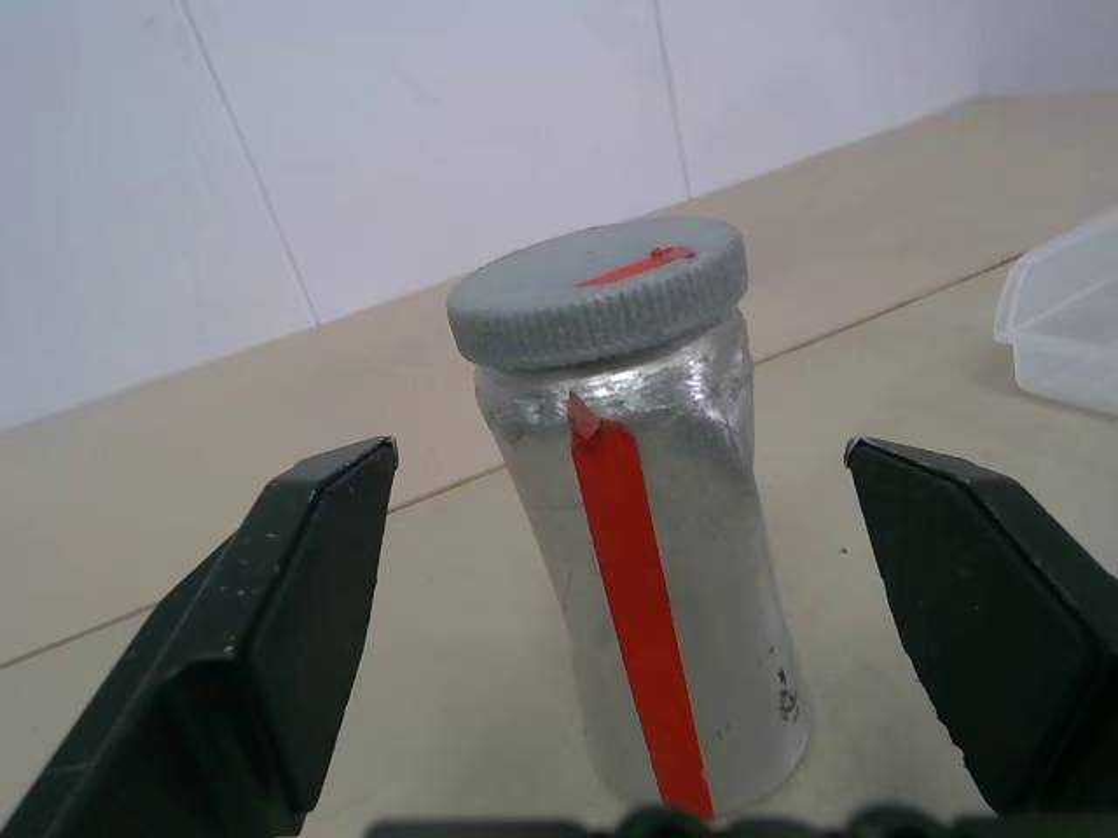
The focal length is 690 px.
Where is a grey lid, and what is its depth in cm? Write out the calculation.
Position in the image: (600, 294)
Edge pixels: (451, 325), (746, 266)
Span in pixels = √((746 - 451)² + (325 - 266)²) = 301 px
Actual span ≈ 4.4 cm
Distance from the camera = focal length × actual span / span in pixels = 690 × 4.4 / 301 = 10.1 cm
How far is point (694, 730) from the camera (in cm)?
12.7
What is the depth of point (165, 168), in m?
0.56
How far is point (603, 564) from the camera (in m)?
0.11
